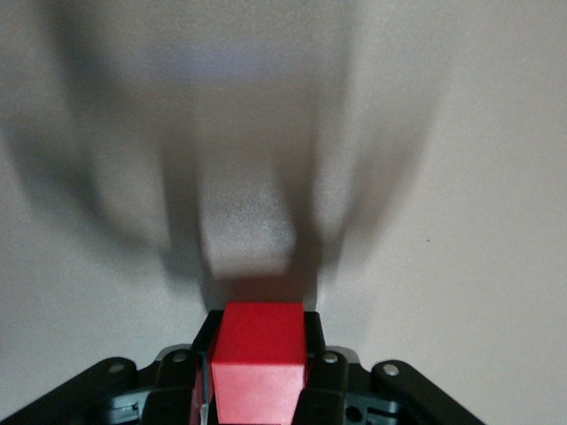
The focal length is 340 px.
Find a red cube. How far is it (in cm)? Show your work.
Position in the image: (260, 350)
Edge pixels: (212, 363), (306, 363)
Apparent size = 306 - 212 = 94 px
True size ~ 3.3 cm
Distance = focal length * true size / apparent size = 340 * 3.3 / 94 = 11.9 cm
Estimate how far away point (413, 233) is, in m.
0.136
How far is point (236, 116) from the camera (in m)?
0.108
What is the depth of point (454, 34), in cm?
9.8
